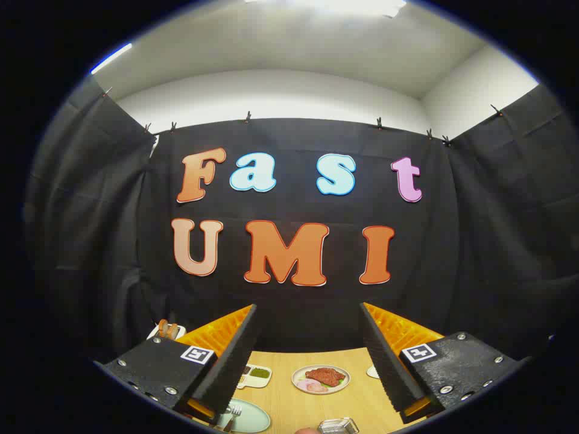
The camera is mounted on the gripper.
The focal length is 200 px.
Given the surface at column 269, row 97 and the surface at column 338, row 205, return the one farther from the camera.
the surface at column 269, row 97

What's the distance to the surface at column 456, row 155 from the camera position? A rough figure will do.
754 millimeters

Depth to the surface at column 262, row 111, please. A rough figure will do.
1086 millimeters

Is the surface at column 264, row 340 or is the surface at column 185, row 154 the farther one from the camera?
the surface at column 185, row 154

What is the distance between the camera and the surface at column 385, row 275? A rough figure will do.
756 millimeters

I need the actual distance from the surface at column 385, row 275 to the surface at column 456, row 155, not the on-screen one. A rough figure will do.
866 millimeters

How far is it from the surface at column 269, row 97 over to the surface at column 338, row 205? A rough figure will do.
987 millimeters

